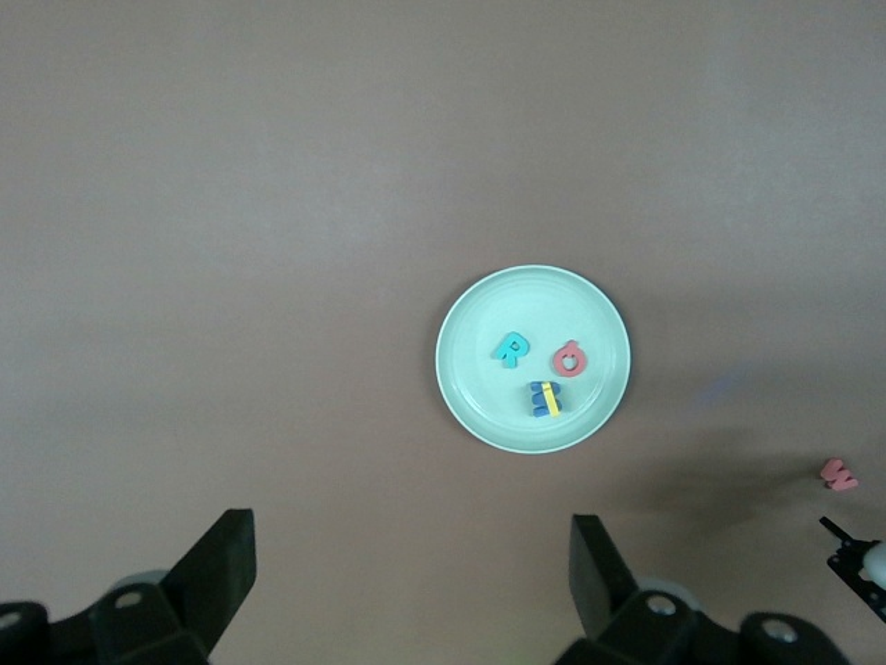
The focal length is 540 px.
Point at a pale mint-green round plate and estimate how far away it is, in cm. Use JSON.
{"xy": [546, 304], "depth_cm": 56.3}
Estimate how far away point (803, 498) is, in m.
0.58
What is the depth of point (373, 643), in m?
0.66
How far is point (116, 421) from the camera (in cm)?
63.4
